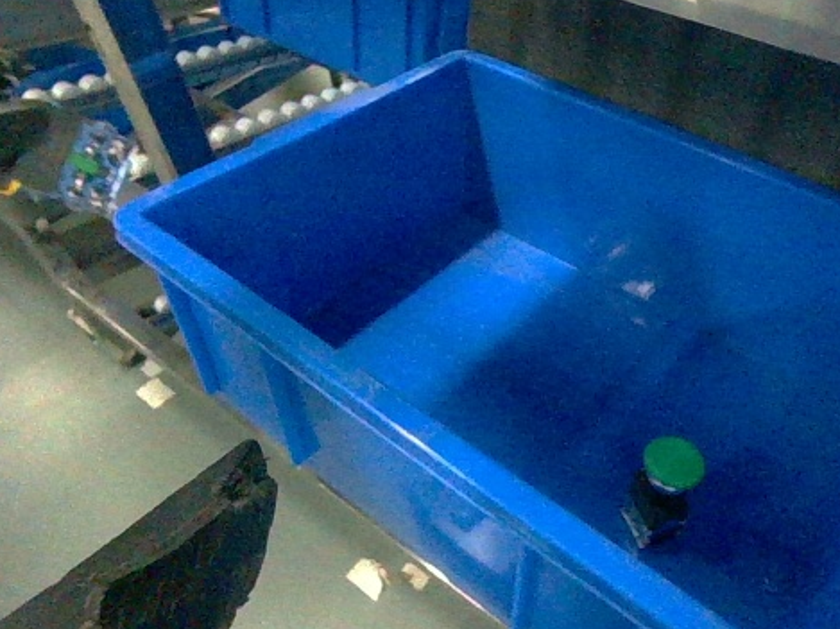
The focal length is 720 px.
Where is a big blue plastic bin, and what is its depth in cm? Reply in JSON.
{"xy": [473, 282], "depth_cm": 65.9}
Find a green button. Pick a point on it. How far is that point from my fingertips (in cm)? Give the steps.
Where the fingertips would meet: at (566, 469), depth ≈ 10.1 cm
Green button: at (676, 463), depth ≈ 43.9 cm
Forward = object depth - fingertip depth = 43.9 - 10.1 = 33.8 cm
Right of the fingertips ≈ 9.7 cm
Down from the fingertips ≈ 7.3 cm
Total distance = sqrt(forward^2 + right^2 + down^2) = sqrt(33.8^2 + 9.7^2 + 7.3^2) = 35.9 cm
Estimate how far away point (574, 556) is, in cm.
29.4
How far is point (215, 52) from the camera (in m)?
1.058
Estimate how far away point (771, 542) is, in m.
0.483
